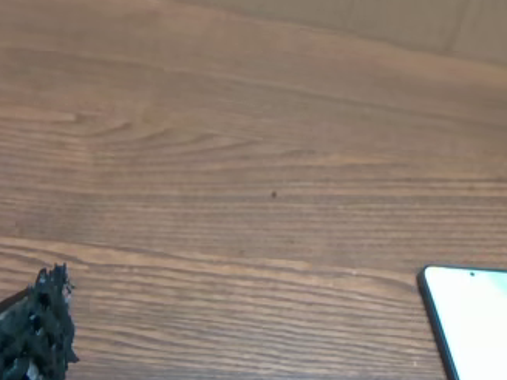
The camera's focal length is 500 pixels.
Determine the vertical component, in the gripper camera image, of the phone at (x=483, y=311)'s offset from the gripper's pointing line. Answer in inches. Should be 6.6 in down.
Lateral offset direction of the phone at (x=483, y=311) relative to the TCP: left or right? right
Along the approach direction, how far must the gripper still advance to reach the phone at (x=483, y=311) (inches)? 6.4 in from the fingertips.
